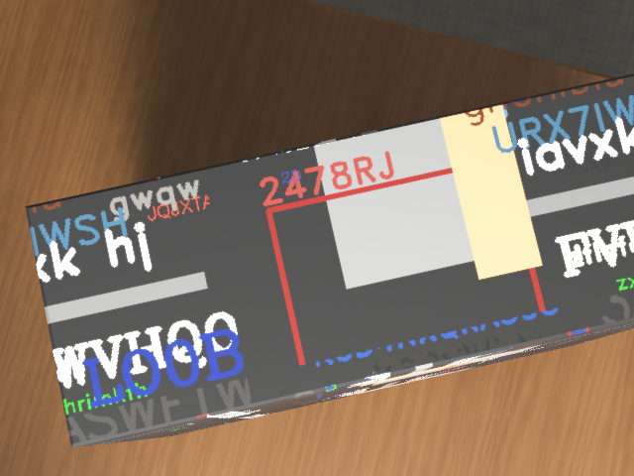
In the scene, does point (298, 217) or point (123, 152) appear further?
point (123, 152)

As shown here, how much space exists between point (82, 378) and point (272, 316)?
0.155 ft

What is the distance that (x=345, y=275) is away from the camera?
299 millimetres

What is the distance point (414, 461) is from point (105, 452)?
0.406 ft

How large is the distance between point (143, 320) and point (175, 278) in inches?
0.50

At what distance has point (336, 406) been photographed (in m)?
0.502

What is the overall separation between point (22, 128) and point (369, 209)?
0.848 feet

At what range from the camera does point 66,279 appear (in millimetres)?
299

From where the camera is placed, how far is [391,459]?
499mm

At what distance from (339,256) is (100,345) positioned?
0.061 metres

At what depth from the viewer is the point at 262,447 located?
49.9cm

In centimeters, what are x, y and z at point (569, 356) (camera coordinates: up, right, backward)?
(-4.8, 10.2, -50.5)

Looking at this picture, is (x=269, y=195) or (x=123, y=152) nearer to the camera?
(x=269, y=195)

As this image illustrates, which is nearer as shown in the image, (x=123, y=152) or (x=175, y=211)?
(x=175, y=211)

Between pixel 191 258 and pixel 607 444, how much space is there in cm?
26.0

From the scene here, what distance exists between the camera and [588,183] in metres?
0.302

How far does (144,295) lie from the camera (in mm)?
298

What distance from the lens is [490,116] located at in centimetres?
30.5

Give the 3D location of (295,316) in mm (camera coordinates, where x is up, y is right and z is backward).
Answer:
(-19, -5, -297)

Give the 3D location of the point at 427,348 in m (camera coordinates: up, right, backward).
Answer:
(-0.026, 0.026, -0.296)

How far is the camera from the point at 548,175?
0.993 feet
